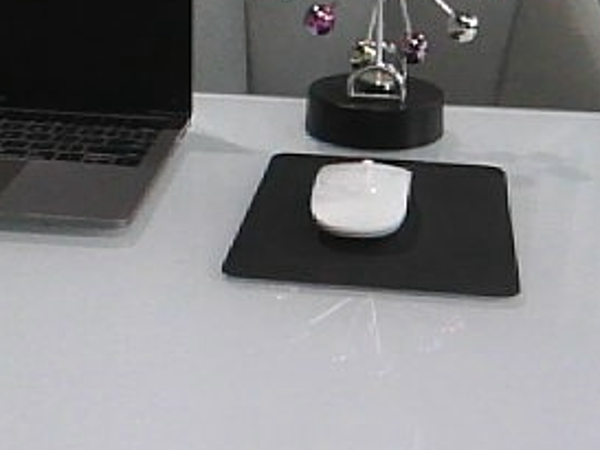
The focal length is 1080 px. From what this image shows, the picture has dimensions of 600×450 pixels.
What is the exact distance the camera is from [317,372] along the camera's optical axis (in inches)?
19.65

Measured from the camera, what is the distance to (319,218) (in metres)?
0.626

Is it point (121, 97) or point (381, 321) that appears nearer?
point (381, 321)

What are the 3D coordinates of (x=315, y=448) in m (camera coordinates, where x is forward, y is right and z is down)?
(0.442, 0.006, 0.093)

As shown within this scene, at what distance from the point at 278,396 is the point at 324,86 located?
40.1 centimetres

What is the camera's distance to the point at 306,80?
106.8 cm

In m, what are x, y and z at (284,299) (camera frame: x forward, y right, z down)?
(0.566, -0.008, 0.039)

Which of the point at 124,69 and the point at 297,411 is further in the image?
the point at 124,69

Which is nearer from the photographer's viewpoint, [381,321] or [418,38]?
[381,321]

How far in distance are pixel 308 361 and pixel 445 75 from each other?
22.92 inches

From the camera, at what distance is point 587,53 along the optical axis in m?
0.940

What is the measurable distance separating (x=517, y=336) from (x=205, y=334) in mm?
155

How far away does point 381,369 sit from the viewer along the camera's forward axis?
0.503 m

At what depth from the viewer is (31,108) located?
0.829 m

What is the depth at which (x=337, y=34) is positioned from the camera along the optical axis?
1.058m

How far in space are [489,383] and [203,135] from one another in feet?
1.251

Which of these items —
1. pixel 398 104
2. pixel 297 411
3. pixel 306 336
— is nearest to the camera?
pixel 297 411

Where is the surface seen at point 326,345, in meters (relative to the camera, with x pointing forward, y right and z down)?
(0.521, 0.013, 0.059)

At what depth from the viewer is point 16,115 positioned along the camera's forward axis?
2.652ft

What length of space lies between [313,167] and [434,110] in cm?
11.8

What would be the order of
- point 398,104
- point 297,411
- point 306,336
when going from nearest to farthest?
1. point 297,411
2. point 306,336
3. point 398,104

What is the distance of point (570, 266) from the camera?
24.15 inches

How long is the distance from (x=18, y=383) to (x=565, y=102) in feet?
2.013
